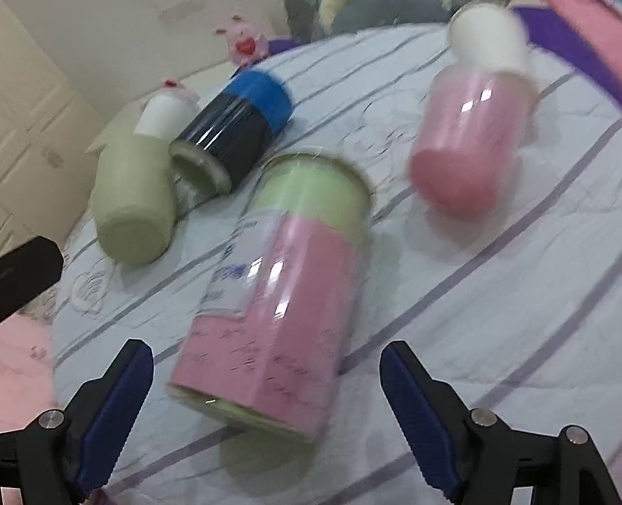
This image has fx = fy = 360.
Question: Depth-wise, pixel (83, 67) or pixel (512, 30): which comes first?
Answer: Pixel (512, 30) is the nearer one.

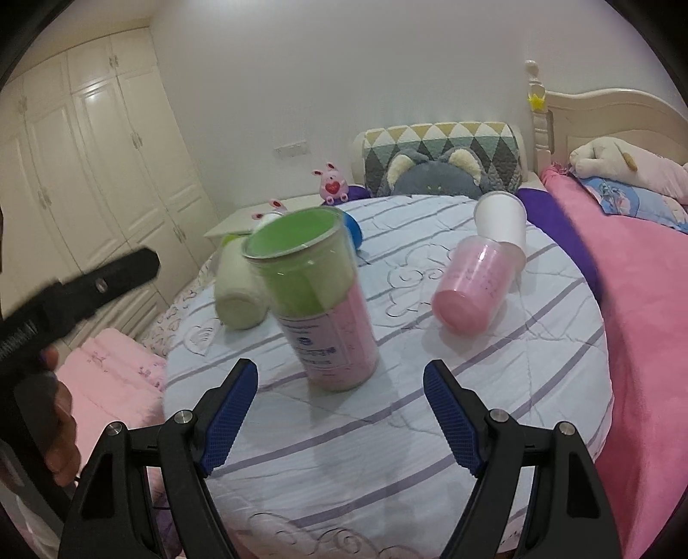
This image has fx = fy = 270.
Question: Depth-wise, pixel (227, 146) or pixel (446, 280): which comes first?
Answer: Pixel (446, 280) is the nearer one.

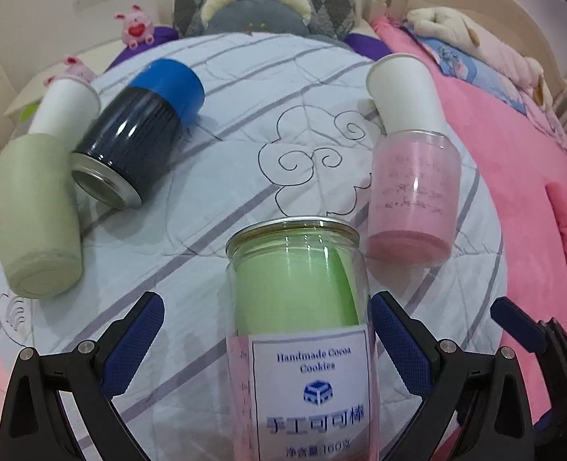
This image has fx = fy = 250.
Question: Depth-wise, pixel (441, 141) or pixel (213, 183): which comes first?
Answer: Pixel (441, 141) is the nearer one.

